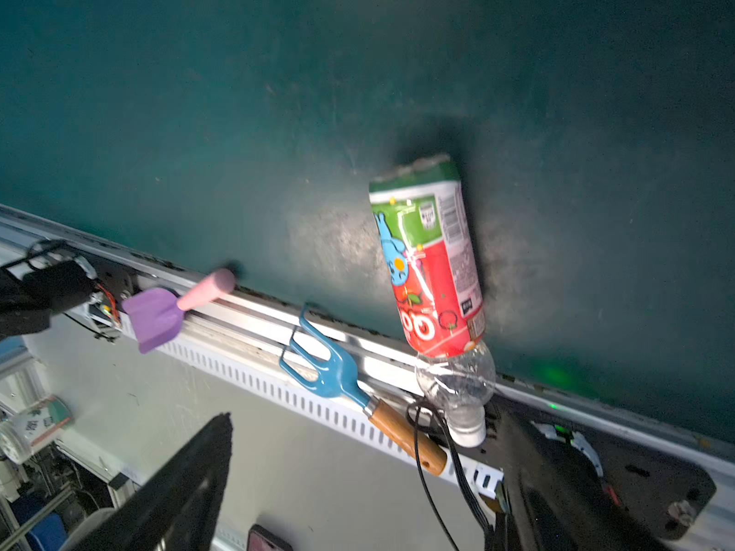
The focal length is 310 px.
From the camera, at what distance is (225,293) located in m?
0.33

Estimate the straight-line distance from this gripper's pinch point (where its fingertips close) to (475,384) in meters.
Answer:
0.16

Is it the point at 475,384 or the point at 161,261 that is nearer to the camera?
the point at 475,384

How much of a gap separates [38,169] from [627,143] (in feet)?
2.17

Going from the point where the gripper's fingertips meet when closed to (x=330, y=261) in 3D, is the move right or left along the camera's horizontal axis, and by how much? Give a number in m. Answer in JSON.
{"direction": "left", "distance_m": 0.032}

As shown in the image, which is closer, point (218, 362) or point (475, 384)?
point (475, 384)

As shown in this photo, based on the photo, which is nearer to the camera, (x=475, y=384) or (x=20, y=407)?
(x=475, y=384)

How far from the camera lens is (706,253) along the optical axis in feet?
0.63

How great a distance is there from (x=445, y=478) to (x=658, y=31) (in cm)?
36.8

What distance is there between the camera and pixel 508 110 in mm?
198

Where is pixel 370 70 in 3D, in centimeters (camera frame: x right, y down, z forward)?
(0.2, -14.1, 21.7)

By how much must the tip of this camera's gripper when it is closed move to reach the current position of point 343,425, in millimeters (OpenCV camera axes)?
(-24, 114, 266)

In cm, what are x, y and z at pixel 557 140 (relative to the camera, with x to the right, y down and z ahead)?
(12.1, -8.1, 19.5)

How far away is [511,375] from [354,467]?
0.730ft

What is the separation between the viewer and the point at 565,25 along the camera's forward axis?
173mm

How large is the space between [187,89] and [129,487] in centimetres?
78.4

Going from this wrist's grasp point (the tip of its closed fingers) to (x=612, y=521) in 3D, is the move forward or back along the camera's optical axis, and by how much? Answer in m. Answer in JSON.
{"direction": "back", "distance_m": 0.035}

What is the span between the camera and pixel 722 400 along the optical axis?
0.721ft

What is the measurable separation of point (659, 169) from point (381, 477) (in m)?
0.37

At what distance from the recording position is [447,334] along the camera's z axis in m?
0.21

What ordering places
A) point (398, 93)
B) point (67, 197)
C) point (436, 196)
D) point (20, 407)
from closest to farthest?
point (436, 196)
point (398, 93)
point (67, 197)
point (20, 407)

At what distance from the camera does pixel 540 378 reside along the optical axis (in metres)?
0.26

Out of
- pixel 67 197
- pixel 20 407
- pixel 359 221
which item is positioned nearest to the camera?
pixel 359 221

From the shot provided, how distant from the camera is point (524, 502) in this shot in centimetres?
8.8

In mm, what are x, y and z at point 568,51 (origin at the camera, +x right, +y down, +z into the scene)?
(118, -124, 177)

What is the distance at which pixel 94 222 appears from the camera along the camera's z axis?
41.0 cm

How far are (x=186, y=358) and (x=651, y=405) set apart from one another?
1.638 feet
